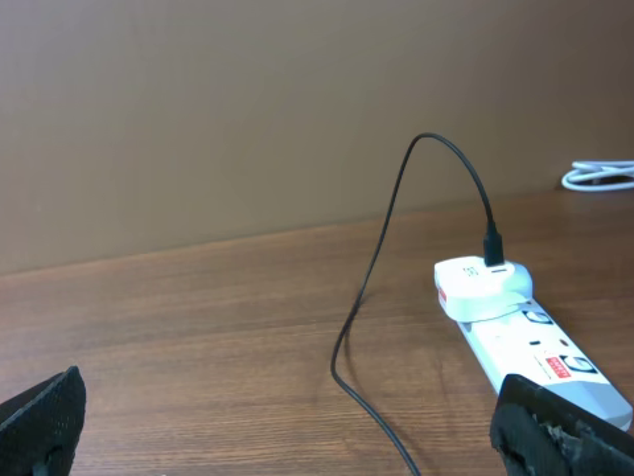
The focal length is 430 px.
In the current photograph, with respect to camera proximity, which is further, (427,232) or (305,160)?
(305,160)

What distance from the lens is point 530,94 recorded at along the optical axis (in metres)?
0.559

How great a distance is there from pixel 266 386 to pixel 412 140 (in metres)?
0.382

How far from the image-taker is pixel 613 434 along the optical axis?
69mm

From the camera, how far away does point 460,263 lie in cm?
36.6

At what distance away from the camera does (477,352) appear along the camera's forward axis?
34.5 cm

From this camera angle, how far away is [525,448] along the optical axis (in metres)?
0.087

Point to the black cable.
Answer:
[374,262]

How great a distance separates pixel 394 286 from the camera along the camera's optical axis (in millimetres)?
458

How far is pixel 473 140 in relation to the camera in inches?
23.00

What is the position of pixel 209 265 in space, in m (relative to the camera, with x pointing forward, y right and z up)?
(0.576, -0.147, -0.037)

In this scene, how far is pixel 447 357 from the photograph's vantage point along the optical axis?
1.165 ft

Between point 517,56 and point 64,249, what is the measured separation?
0.703 metres

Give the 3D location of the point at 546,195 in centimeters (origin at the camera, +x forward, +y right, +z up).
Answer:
(59.0, 30.5, 5.7)

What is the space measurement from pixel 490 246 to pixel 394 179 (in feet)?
0.898

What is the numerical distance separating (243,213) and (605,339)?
0.453 meters

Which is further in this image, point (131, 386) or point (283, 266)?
point (283, 266)

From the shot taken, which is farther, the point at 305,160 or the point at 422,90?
the point at 305,160
